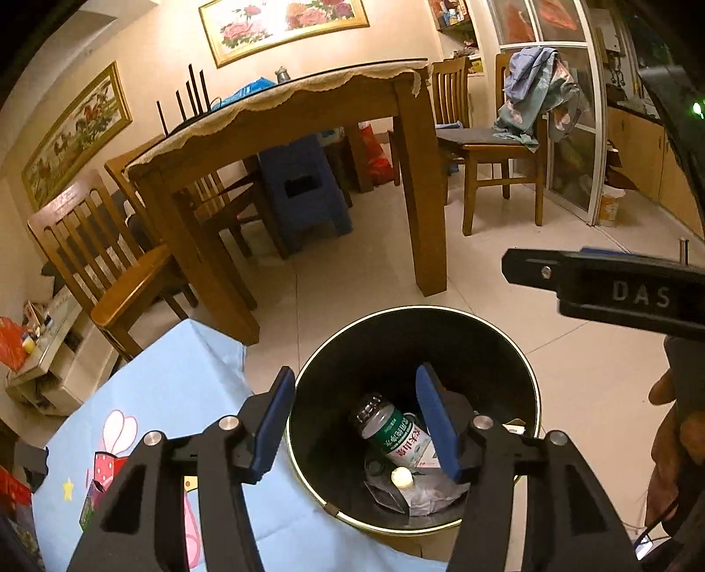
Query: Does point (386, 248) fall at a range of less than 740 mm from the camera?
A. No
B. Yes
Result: A
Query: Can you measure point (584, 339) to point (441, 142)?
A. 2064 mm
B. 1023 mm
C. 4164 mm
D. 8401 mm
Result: B
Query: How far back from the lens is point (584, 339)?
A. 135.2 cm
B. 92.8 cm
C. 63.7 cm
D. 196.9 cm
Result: C
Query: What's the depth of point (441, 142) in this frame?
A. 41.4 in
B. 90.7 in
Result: A
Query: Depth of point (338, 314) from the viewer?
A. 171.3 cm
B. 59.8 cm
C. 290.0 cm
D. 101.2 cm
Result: D
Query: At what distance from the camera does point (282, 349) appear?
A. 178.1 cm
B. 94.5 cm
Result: B
